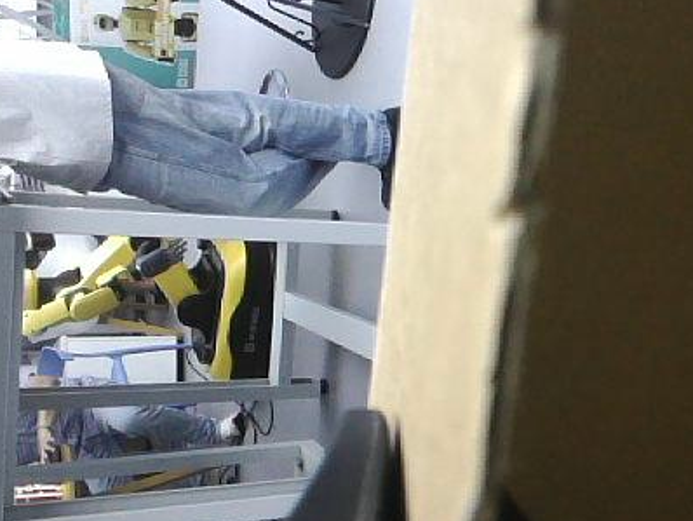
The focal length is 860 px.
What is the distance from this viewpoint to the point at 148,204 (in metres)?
2.131

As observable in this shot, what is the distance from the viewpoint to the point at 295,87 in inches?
121.10

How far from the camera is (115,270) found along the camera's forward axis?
10.339 ft

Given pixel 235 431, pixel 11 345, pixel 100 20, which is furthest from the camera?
pixel 235 431

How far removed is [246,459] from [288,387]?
32.9 cm

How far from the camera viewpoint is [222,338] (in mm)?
3181

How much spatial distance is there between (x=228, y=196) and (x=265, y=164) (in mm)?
148

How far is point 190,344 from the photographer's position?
11.465 feet

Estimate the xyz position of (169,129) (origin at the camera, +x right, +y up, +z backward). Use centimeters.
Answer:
(-41.0, 30.5, -203.4)

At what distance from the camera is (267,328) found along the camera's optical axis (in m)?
3.102

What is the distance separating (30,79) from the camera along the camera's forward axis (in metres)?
1.769

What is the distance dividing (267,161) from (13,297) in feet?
2.731

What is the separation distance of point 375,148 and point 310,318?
660 millimetres

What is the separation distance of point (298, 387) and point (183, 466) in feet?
1.643

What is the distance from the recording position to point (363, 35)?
102.29 inches

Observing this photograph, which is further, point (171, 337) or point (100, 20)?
point (171, 337)

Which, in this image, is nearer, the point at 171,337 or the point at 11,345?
the point at 11,345

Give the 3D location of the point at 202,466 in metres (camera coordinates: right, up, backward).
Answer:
(-0.498, -0.718, -3.064)

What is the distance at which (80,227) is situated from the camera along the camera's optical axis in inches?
62.82

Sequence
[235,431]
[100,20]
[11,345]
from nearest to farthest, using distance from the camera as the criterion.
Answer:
[11,345] < [100,20] < [235,431]

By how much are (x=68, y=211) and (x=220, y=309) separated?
1657 millimetres

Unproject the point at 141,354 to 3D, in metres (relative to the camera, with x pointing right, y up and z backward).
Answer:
(-0.830, -0.383, -3.583)
